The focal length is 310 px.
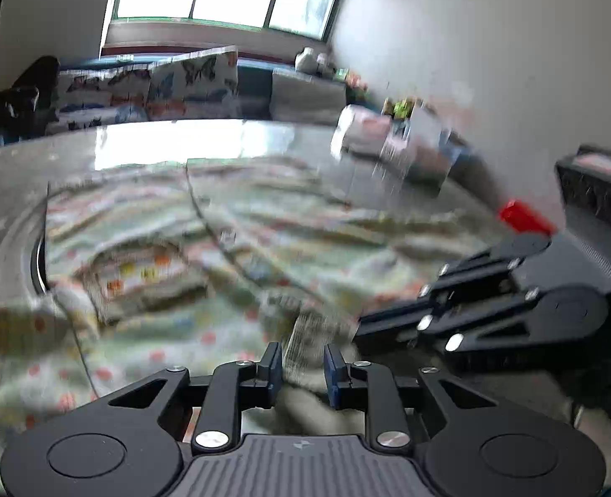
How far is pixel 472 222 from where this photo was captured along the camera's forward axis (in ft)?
1.51

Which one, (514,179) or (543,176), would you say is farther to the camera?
(514,179)

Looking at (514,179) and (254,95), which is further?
(254,95)

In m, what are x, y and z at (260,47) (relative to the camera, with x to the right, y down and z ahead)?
(-0.392, -1.808, 2.331)

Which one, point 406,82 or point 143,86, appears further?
point 406,82

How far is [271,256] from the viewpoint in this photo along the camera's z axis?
0.25 m

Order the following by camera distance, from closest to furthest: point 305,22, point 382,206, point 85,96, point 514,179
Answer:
point 382,206, point 85,96, point 514,179, point 305,22

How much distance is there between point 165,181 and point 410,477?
1.158 ft

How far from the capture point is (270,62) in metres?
2.18

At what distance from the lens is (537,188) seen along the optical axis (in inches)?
55.09

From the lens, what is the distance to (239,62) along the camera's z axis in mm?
1799

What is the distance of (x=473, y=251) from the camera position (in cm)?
36.8

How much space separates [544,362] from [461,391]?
0.202 feet

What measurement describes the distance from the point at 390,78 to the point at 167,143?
2315 mm

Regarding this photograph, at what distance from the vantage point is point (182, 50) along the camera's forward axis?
1795 millimetres

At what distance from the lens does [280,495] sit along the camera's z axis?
0.04 meters

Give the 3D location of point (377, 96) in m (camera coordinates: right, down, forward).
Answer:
(0.594, -1.267, 2.315)

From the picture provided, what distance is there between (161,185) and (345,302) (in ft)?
0.77

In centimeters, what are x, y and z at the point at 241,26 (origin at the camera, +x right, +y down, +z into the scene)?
(-54.5, -194.4, 215.3)

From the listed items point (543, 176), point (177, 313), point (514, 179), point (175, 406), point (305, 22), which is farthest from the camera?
point (305, 22)

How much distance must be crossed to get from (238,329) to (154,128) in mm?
437

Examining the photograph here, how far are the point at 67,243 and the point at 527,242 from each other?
0.36 metres

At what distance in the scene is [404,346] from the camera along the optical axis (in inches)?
6.66
